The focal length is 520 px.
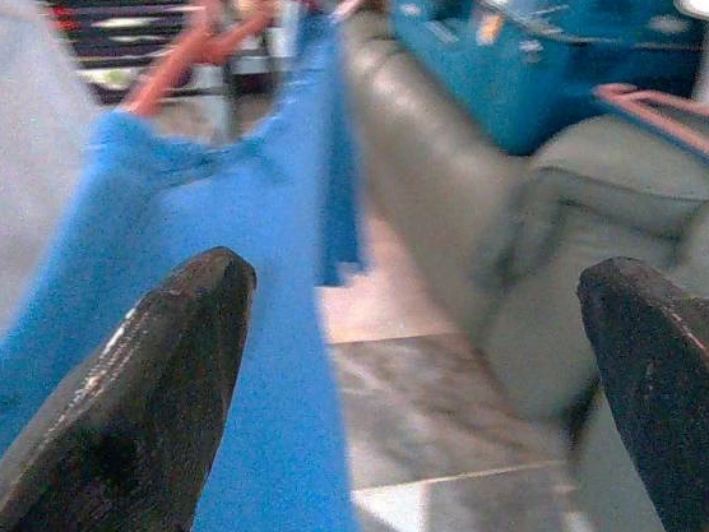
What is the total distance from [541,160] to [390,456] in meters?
0.536

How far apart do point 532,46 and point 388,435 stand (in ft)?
2.145

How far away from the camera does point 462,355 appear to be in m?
1.025

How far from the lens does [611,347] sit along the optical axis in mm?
89

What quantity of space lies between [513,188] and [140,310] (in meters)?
0.727

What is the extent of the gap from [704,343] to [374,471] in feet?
2.800

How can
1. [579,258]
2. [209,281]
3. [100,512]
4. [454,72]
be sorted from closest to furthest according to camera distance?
[100,512], [209,281], [579,258], [454,72]

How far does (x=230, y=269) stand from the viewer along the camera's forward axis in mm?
90

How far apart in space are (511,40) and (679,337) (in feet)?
2.486

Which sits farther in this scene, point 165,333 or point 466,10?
point 466,10

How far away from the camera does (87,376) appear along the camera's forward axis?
6.3cm

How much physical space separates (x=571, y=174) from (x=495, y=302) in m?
0.310

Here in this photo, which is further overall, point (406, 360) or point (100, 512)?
point (406, 360)

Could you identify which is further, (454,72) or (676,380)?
(454,72)

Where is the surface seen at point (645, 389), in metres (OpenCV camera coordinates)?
(0.045, 0.019, 0.078)

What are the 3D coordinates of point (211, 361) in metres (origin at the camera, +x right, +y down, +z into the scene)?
(-0.022, 0.015, 0.082)

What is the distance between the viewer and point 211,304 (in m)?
0.081

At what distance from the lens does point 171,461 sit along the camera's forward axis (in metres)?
0.069

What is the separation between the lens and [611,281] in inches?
3.52

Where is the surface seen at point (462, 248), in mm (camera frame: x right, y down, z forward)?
(182, -29, 867)

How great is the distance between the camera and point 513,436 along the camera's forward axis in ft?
2.964

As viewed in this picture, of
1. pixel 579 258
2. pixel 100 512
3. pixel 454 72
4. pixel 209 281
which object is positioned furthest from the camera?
pixel 454 72

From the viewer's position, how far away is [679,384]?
0.228ft
